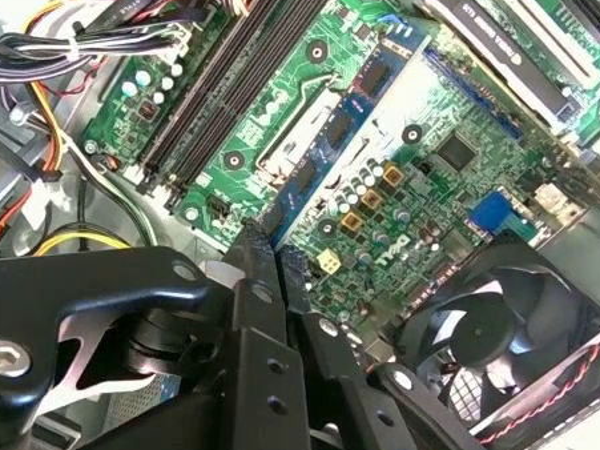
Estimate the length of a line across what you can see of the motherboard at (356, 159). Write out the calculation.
Physical size: about 25.6 cm
Edge pixels: (97, 159), (591, 159)
Size in the image = 591 - 97 = 494 px
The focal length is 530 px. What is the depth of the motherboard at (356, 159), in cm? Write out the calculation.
Distance from the camera = focal length * physical size / size in the image = 530 * 25.6 / 494 = 27.5 cm
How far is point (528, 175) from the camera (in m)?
0.32
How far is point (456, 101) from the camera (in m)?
0.30
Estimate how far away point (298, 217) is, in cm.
16.4
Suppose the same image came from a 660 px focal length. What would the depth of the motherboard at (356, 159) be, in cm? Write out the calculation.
Distance from the camera = focal length * physical size / size in the image = 660 * 25.6 / 494 = 34.2 cm
